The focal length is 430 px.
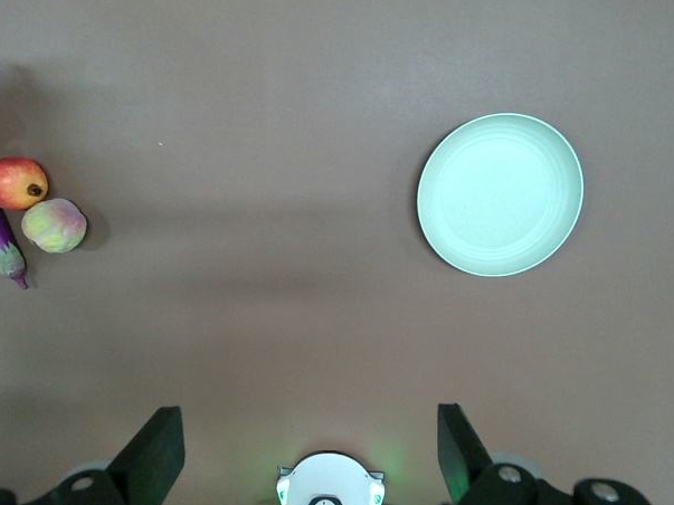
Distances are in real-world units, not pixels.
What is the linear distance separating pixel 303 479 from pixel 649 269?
0.629 meters

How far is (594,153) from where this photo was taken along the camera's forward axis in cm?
58.5

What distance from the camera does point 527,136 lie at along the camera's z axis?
58.0 cm

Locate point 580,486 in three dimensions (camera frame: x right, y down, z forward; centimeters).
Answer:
(5.6, 5.4, 9.8)

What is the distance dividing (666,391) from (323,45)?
29.04 inches

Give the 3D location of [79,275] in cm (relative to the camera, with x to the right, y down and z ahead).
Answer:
(-41.0, 3.7, 68.6)

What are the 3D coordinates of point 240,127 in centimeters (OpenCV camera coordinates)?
(-13.5, -17.5, 60.8)

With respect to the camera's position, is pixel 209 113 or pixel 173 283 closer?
pixel 209 113

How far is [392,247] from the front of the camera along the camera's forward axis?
63.9 cm

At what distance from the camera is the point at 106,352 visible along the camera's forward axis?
2.363ft

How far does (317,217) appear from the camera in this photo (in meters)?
0.635

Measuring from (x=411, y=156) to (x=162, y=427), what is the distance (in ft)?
1.741

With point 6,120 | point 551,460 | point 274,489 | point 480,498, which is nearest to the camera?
point 480,498

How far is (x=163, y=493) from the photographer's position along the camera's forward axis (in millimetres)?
133

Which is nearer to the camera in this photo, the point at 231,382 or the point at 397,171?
the point at 397,171

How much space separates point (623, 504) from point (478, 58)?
0.579 meters

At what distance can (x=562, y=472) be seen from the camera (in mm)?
725

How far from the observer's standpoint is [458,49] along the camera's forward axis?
1.845 feet

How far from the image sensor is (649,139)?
57.6 cm

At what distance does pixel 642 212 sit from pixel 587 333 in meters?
0.193

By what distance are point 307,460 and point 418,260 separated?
399 millimetres

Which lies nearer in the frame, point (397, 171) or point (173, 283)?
point (397, 171)

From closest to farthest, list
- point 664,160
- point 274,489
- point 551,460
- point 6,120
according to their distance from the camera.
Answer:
point 664,160 < point 6,120 < point 551,460 < point 274,489
